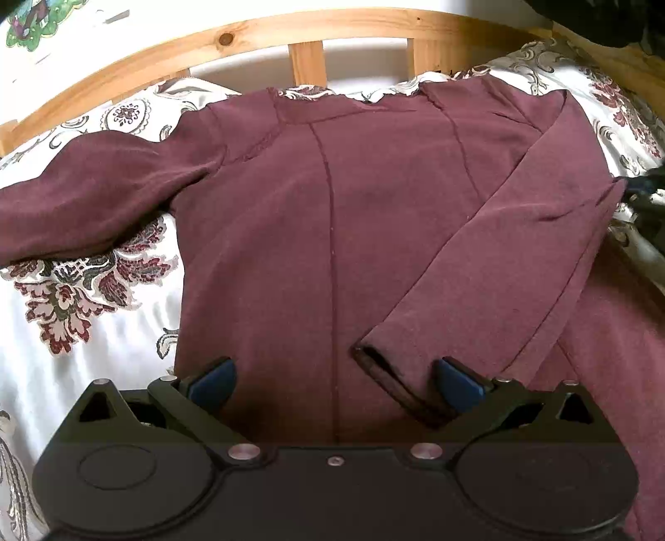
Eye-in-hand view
A string stretched from the patterned bedspread at (83,325) to the cuff at (386,366) would measure 195 millimeters.
Of the patterned bedspread at (83,325) and the wooden slatted headboard at (307,63), the one with the larger depth is the wooden slatted headboard.
The estimated depth of the point at (148,361) from the camera is 162 millimeters.
